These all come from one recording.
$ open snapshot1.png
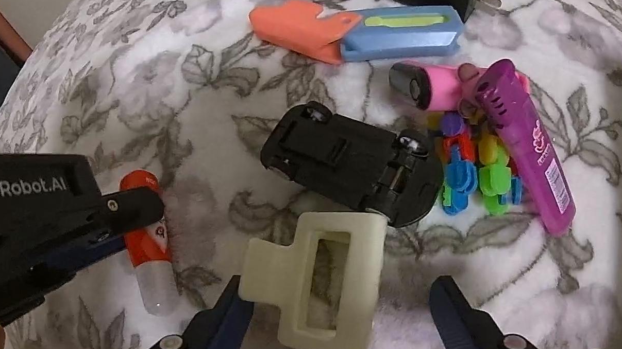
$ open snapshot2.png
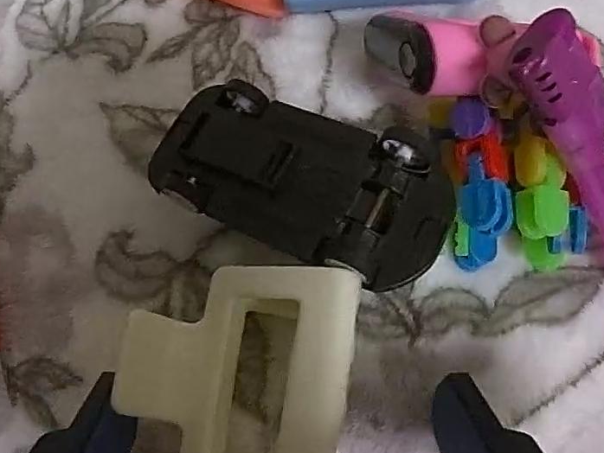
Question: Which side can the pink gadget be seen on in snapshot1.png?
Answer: Right.

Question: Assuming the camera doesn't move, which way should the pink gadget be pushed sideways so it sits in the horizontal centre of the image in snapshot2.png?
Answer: Left.

